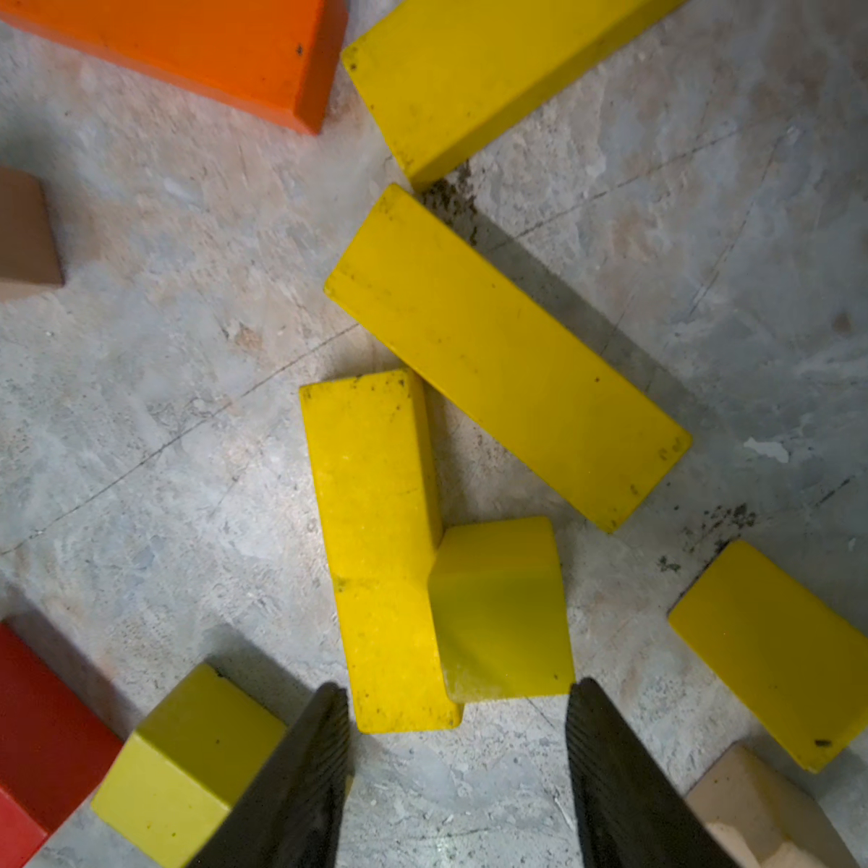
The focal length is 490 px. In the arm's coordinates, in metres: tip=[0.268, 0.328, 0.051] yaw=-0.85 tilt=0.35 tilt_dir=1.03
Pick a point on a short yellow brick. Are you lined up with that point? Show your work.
Short yellow brick: pixel (494, 580)
Where the gripper would land: (453, 655)
Offset right in the image ≈ 0.009 m
Offset up in the image ≈ 0.018 m
Image right, in the arm's axes = (cos(yaw), sin(yaw)) = (cos(-0.85), sin(-0.85)) = (0.660, -0.751)
Image up, in the arm's axes = (-sin(yaw), cos(yaw)) = (0.751, 0.660)
Move = offset right × image right + offset up × image up = 0.009 × (0.660, -0.751) + 0.018 × (0.751, 0.660) = (0.019, 0.005) m
New position = tip + move = (0.268, 0.328) + (0.019, 0.005) = (0.287, 0.333) m
Length of the move = √(0.019² + 0.005²) = 0.01965 m
Lined up (within 0.02 m)? 0.01965 < 0.02, so yes
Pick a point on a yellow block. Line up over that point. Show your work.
Yellow block: pixel (788, 655)
Where the gripper would land: (453, 655)
Offset right in the image ≈ 0.077 m
Offset up in the image ≈ 0.000 m
Image right, in the arm's axes = (cos(yaw), sin(yaw)) = (cos(-0.85), sin(-0.85)) = (0.660, -0.751)
Image up, in the arm's axes = (-sin(yaw), cos(yaw)) = (0.751, 0.660)
Move = offset right × image right + offset up × image up = 0.077 × (0.660, -0.751) + 0.000 × (0.751, 0.660) = (0.051, -0.058) m
New position = tip + move = (0.268, 0.328) + (0.051, -0.058) = (0.319, 0.270) m
Length of the move = √(0.051² + (-0.058)²) = 0.077 m
Lined up before moving (within 0.02 m)? 0.077 ≥ 0.02, so no
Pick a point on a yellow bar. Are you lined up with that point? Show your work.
Yellow bar: pixel (412, 281)
Where the gripper would land: (453, 655)
Offset right in the image ≈ -0.012 m
Offset up in the image ≈ 0.079 m
Image right, in the arm's axes = (cos(yaw), sin(yaw)) = (cos(-0.85), sin(-0.85)) = (0.660, -0.751)
Image up, in the arm's axes = (-sin(yaw), cos(yaw)) = (0.751, 0.660)
Move = offset right × image right + offset up × image up = -0.012 × (0.660, -0.751) + 0.079 × (0.751, 0.660) = (0.051, 0.061) m
New position = tip + move = (0.268, 0.328) + (0.051, 0.061) = (0.319, 0.389) m
Length of the move = √(0.051² + 0.061²) = 0.080 m
Lined up (within 0.02 m)? 0.080 ≥ 0.02, so no
